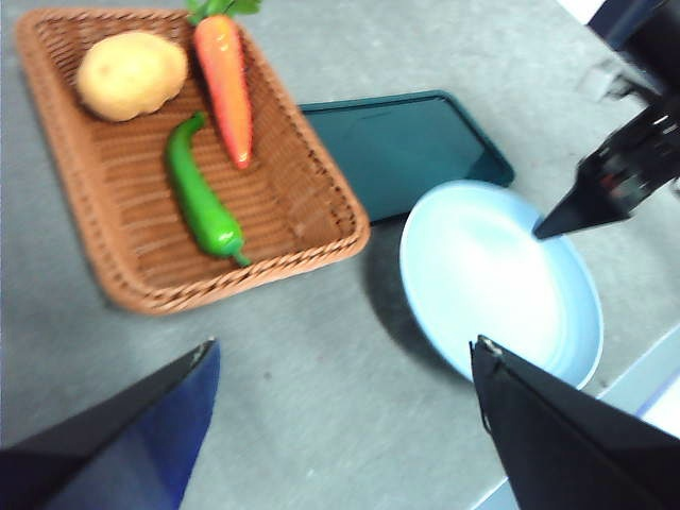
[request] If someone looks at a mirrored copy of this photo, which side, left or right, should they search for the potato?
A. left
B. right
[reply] B.
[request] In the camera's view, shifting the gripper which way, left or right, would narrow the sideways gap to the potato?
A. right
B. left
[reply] B.
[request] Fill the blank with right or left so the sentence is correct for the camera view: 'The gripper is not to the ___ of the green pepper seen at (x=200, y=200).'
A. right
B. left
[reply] B.
